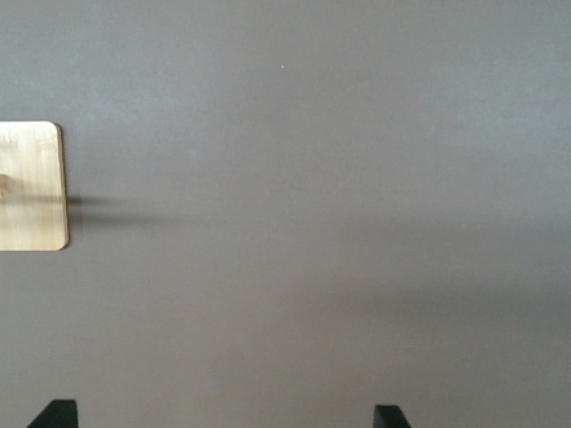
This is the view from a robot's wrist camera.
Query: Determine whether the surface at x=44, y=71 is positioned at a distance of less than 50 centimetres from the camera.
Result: no
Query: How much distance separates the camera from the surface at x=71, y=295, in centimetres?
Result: 63.5 centimetres
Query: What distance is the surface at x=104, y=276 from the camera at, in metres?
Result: 0.634 metres
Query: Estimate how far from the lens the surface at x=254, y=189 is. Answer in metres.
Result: 0.633 metres
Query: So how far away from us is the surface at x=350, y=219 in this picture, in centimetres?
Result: 64.4 centimetres
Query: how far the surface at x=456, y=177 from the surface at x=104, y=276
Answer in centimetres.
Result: 46.6 centimetres
